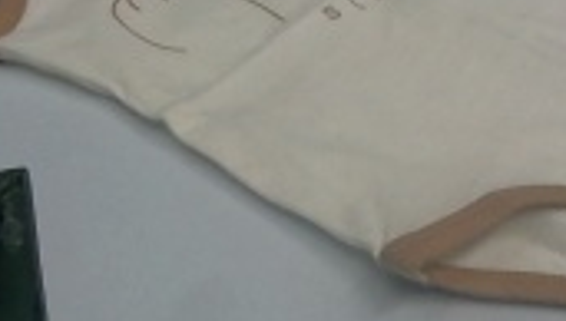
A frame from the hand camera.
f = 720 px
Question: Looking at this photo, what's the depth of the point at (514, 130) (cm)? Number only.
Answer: 23.3

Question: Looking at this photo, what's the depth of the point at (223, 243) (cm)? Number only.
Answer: 20.5

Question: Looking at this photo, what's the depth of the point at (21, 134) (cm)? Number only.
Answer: 24.6

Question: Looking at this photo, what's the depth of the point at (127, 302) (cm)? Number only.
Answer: 19.0

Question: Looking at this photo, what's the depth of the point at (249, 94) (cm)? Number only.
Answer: 25.5

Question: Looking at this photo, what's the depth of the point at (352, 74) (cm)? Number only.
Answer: 26.2

